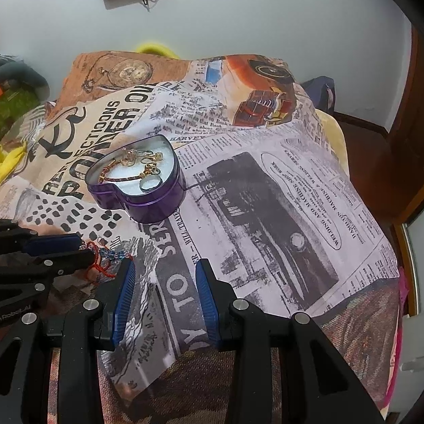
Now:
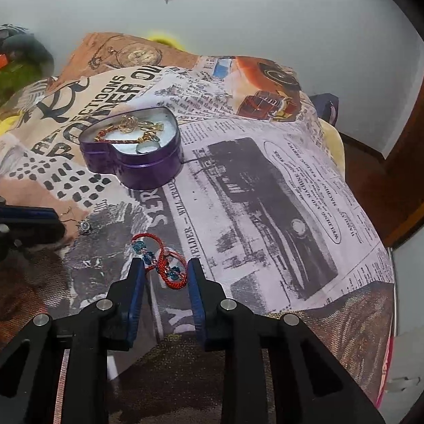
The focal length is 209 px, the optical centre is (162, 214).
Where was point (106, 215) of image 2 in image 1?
[121, 251]
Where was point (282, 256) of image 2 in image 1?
[282, 272]
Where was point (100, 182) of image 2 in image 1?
[112, 218]
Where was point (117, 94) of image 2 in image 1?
[114, 121]
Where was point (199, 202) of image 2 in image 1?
[203, 230]
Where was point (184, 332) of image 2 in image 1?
[198, 349]
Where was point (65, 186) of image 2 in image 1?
[81, 226]
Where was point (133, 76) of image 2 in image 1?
[127, 99]
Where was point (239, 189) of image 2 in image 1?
[239, 211]
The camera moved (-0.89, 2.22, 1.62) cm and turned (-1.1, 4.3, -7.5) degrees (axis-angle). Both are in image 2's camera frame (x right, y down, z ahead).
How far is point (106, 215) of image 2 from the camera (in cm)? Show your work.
In image 1: (121, 251)
Lens distortion: small
With the camera's turn undone = (121, 251) rotated by (1.1, -4.3, 7.5) degrees = (100, 241)
Shift in y = 241 - 215 = 26 px
Pixels from centre = 241 - 214 = 27 px
Depth = (focal length · move down - pixels from centre · move ahead) / shift = (209 · 2.22 - 27 · 1.62) / 26 = (463.98 - 43.74) / 26 = 420.24 / 26 = 16.2 cm
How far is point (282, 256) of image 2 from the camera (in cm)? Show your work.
In image 1: (282, 272)
Lens distortion: too large to triangulate
Estimated depth ≈ 12.2 cm
